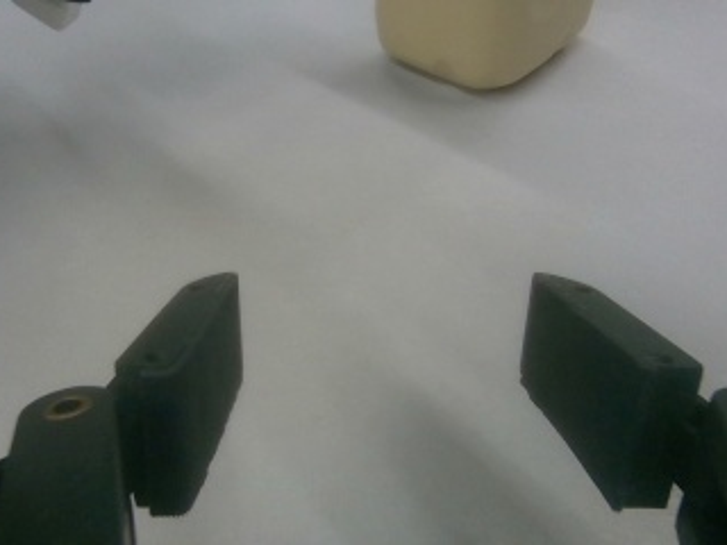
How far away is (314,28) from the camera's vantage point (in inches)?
11.55

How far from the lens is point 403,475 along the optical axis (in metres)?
0.13

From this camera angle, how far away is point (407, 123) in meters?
0.23

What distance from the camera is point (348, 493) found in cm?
13.1

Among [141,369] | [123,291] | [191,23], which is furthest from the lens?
[191,23]

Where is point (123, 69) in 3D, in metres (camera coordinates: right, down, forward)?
(-0.145, -0.123, 0.290)

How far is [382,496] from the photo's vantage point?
0.426ft

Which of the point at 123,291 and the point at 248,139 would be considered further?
the point at 248,139

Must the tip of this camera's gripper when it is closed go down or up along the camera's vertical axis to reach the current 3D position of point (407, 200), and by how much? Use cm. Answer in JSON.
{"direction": "up", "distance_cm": 3.5}

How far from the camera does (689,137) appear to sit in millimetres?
202

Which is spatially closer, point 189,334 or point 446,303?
point 189,334

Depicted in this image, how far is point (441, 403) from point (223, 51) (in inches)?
9.72

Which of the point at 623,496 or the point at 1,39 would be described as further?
the point at 1,39

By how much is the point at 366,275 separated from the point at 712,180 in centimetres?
13.2

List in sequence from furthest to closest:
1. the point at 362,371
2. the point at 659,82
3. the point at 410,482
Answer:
the point at 659,82
the point at 362,371
the point at 410,482

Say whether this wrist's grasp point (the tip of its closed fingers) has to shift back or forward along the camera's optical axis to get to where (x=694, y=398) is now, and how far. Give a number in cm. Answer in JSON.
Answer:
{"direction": "back", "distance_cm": 4.6}

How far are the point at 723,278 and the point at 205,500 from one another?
17.1 centimetres

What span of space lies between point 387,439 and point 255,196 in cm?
11.7

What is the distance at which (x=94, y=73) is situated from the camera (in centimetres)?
29.0

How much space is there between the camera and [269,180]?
0.21 meters

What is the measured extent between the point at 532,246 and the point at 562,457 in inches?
2.89

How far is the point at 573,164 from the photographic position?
200 millimetres

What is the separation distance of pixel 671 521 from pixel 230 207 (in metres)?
0.17

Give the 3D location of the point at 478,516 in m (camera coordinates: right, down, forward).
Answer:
(0.029, 0.061, 0.125)

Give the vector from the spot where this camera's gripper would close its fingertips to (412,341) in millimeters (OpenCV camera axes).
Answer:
(12, 15, 45)

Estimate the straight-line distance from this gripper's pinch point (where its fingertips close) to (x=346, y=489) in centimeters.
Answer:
5.6

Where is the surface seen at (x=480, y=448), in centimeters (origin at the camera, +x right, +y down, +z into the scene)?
(3.1, 4.8, 13.5)
